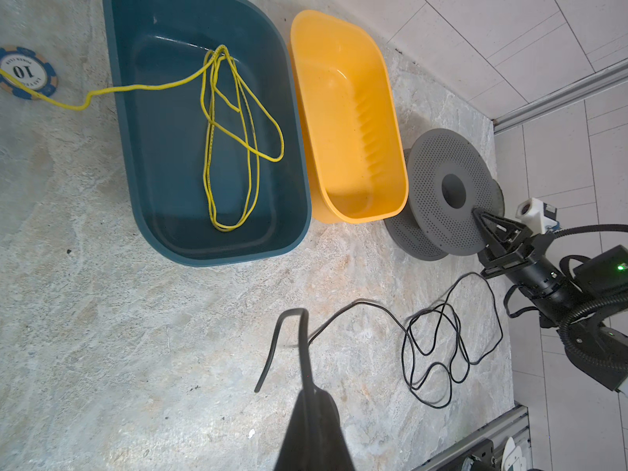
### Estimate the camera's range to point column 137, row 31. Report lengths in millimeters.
It's 262 mm away.

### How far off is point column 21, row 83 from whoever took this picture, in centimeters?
It's 21.9 cm away.

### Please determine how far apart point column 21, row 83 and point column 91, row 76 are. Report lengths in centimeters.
About 4.9 cm, straight-line.

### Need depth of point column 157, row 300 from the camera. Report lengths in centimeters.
I'd estimate 25.1 cm.

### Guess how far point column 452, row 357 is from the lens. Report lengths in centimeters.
Roughly 51.3 cm.

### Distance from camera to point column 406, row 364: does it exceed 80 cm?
no

